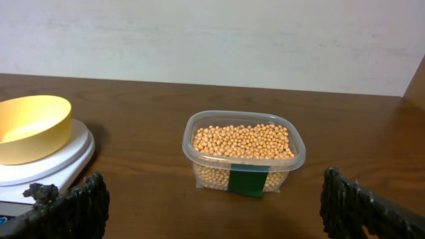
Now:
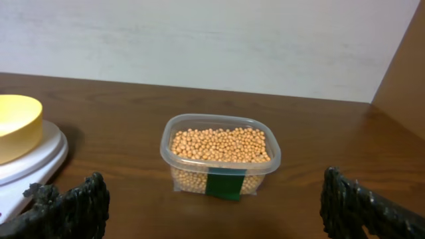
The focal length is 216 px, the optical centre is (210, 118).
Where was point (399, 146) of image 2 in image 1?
out of view
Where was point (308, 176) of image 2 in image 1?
hidden
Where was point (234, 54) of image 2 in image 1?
[254, 50]
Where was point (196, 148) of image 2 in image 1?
[218, 145]
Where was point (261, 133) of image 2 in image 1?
[284, 129]
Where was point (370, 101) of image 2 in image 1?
[402, 95]
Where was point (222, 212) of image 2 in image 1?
[245, 209]
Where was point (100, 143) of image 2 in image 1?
[124, 141]
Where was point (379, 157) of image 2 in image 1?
[414, 155]
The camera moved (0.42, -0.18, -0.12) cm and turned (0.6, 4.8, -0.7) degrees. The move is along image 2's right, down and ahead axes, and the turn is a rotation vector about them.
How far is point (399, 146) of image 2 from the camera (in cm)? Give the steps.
In image 1: out of view, so can't triangulate
Depth ~ 46.2 cm
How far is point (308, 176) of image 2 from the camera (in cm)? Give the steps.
In image 1: hidden, so can't triangulate
Depth ~ 35.2 cm
